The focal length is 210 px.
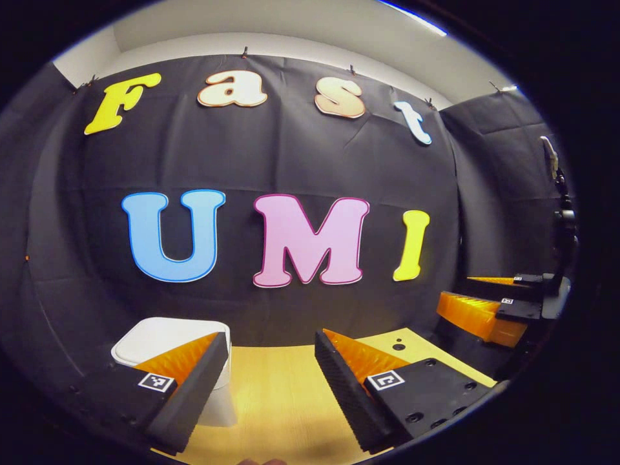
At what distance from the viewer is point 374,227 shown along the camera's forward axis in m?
0.672

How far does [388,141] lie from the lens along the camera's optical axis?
2.186 feet

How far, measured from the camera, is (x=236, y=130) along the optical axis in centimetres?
54.4

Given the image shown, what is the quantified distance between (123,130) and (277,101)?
0.552 m

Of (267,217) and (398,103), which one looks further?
(398,103)

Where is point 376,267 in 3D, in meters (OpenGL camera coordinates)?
(0.240, -0.137, -0.696)

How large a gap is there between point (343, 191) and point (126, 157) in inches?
28.37

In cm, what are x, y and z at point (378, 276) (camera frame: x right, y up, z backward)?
(25.4, -17.7, -70.6)

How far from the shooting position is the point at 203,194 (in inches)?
20.72

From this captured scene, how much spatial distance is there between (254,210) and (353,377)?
0.556 metres

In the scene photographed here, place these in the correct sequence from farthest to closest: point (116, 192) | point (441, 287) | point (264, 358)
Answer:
point (441, 287)
point (264, 358)
point (116, 192)

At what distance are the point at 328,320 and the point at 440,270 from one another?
540 mm

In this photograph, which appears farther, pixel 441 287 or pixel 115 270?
pixel 441 287

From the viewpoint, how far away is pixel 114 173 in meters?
0.411

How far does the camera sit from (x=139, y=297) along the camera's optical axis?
1.637ft

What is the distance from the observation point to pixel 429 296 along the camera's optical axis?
784 mm

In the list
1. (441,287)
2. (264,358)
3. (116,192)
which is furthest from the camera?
(441,287)

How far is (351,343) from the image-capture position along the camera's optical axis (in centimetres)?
11.2

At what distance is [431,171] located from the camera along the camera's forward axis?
70.4 centimetres

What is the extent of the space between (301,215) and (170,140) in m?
0.496

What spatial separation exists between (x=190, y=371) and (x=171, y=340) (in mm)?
312

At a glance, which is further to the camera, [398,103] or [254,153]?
[398,103]

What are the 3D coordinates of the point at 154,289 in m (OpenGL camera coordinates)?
(-0.502, -0.215, -0.512)
